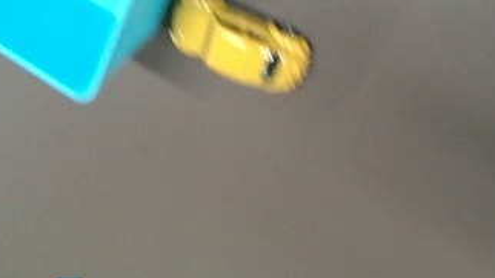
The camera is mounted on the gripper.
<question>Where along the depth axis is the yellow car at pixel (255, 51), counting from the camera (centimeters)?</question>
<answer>42.7 cm</answer>
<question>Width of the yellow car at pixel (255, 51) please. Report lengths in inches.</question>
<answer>2.0 in</answer>
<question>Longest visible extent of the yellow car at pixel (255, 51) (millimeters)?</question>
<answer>112 mm</answer>
